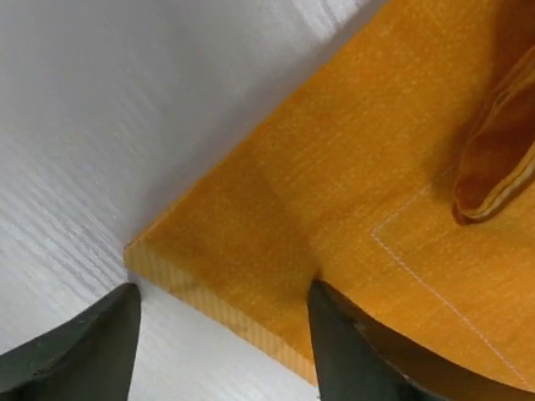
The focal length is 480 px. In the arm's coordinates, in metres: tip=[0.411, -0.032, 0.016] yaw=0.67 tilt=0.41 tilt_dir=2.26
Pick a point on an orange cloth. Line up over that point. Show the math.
Orange cloth: at (475, 98)
Going straight down, the gripper lands at: (222, 289)
Offset right in the picture ≈ 0.064 m
Offset up in the picture ≈ 0.059 m
Picture right, in the arm's axes = (cos(yaw), sin(yaw)) = (cos(0.67), sin(0.67)) = (0.784, 0.621)
Picture up, in the arm's axes = (-sin(yaw), cos(yaw)) = (-0.621, 0.784)
Move = offset right · picture right + offset up · picture up = 0.064 · (0.784, 0.621) + 0.059 · (-0.621, 0.784) = (0.014, 0.086) m
New position = tip + move = (0.411, -0.032) + (0.014, 0.086) = (0.425, 0.054) m
Distance to move = √(0.014² + 0.086²) = 0.087 m
Lined up already (within 0.02 m)? 0.087 ≥ 0.02, so no
